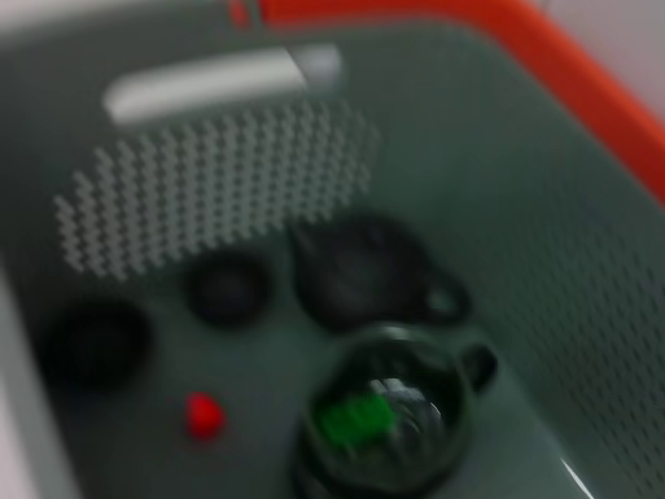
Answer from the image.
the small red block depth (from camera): 15.7 inches
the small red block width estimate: 0.7 inches
